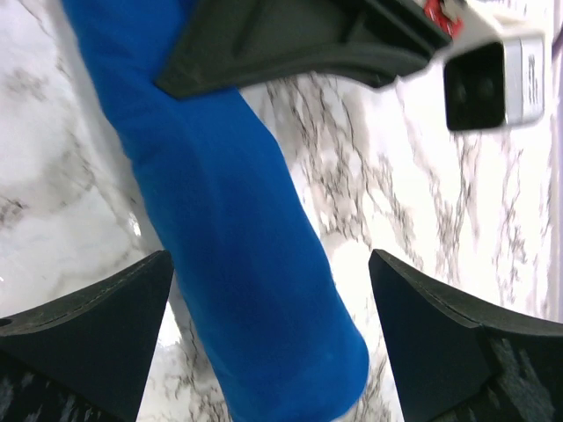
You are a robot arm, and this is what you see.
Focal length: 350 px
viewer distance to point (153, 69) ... 14.5 cm
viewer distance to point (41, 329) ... 7.1 cm
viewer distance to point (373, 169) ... 28.8 cm
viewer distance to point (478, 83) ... 17.0 cm
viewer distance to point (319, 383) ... 17.0 cm
